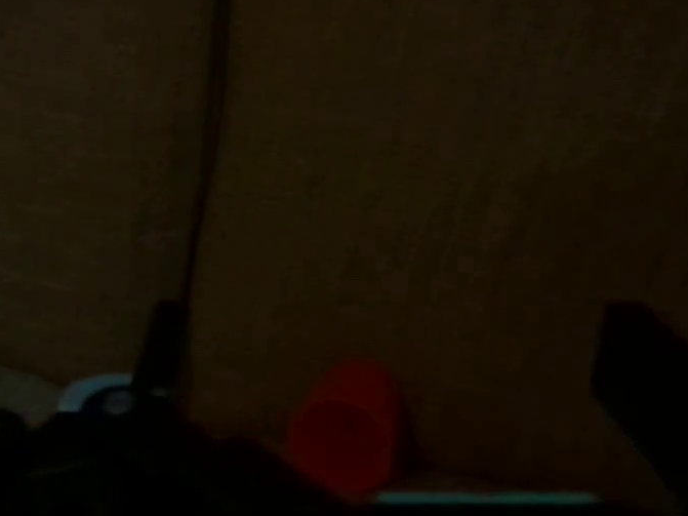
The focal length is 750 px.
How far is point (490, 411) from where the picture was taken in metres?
0.589

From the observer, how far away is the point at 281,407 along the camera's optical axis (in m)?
0.626

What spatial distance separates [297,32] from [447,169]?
0.475ft

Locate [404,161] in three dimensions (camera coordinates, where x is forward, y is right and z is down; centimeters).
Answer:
(54.7, 4.2, -6.9)

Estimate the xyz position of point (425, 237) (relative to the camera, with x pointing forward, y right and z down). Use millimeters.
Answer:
(559, 58, -15)

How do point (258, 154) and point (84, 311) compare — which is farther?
point (84, 311)

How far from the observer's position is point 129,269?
607mm

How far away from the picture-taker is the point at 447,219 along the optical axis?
553mm

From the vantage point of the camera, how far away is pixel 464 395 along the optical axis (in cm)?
58.9

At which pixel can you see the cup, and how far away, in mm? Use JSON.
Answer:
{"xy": [348, 428], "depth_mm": 581}

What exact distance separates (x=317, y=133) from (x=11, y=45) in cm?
25.6

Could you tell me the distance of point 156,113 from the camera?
568 mm

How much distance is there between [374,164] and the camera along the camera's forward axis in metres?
0.552

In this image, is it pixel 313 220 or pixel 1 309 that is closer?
pixel 313 220

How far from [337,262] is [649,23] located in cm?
25.8

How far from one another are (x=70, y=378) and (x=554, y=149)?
438 mm

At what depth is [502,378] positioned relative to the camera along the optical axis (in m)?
0.579

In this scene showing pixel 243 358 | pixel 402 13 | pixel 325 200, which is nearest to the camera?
pixel 402 13
